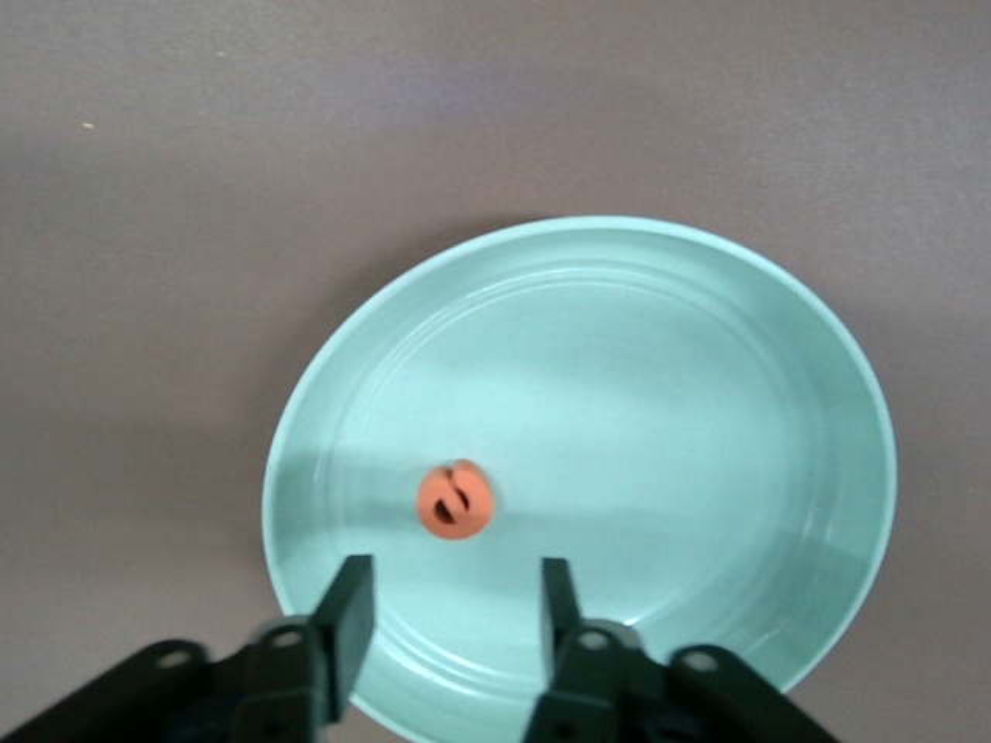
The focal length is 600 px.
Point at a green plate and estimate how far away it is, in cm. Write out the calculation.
Position in the image: (672, 421)
Opposite edges: (265, 531), (885, 412)
Size in pixels = √((885 − 265)² + (531 − 412)²) = 631 px
Real size ≈ 19.1 cm
Distance from the camera = focal length × real size / size in pixels = 600 × 19.1 / 631 = 18.2 cm
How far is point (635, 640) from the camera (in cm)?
14.9
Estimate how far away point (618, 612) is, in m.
0.224
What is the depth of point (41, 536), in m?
0.209
